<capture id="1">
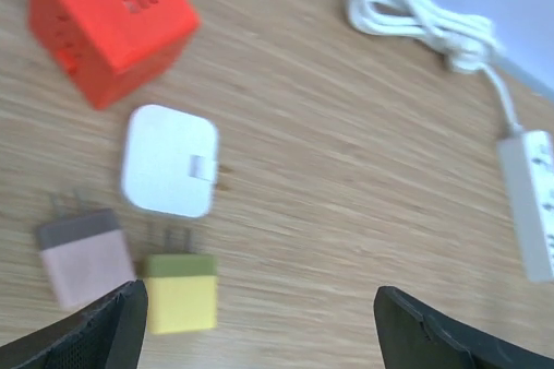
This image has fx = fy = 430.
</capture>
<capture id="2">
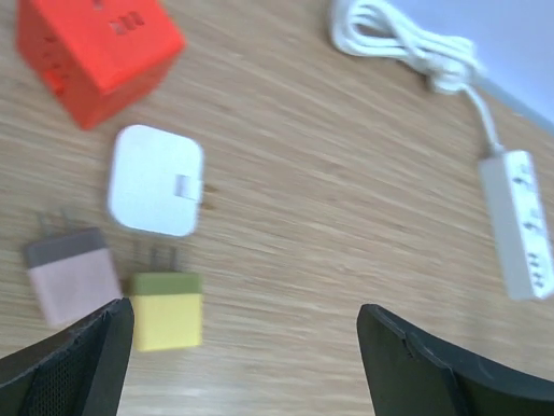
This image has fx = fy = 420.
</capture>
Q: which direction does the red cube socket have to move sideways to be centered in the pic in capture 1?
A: right
